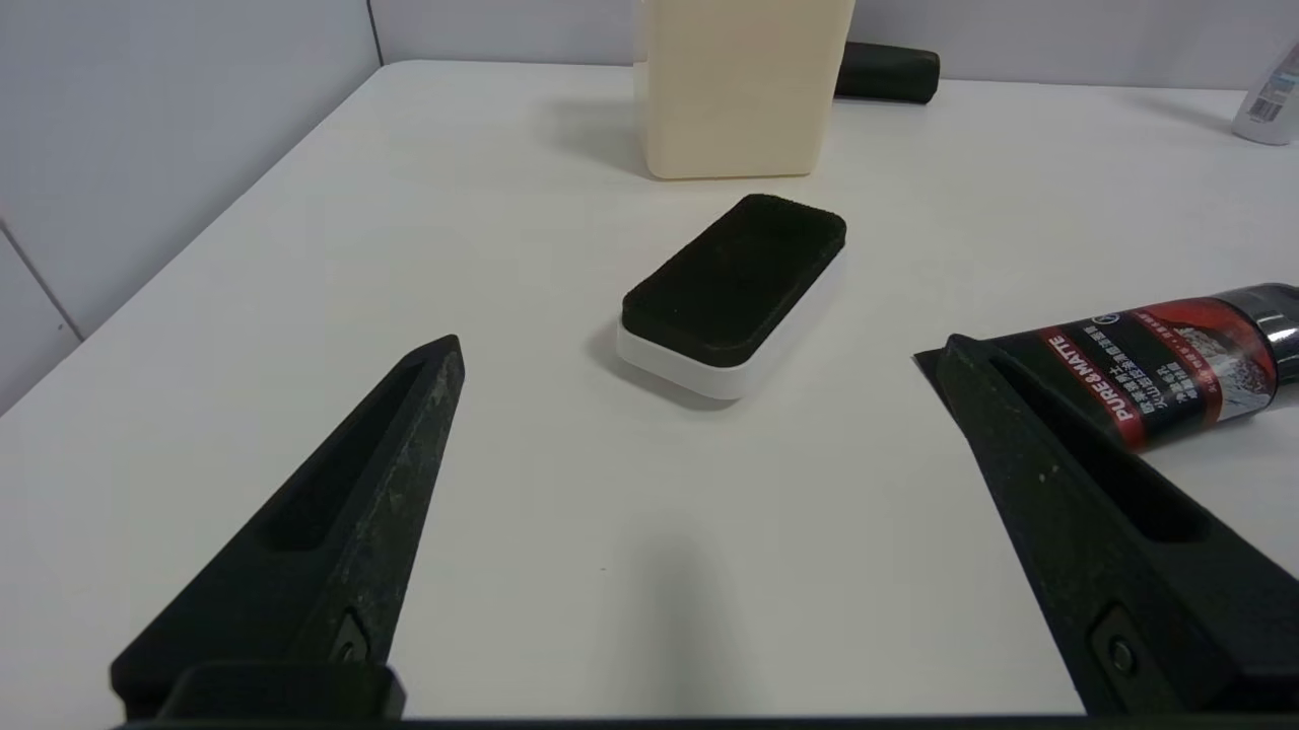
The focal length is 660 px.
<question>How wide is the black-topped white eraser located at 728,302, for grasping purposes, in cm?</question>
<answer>6.2</answer>
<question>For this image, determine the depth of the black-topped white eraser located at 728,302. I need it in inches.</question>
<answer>10.2</answer>
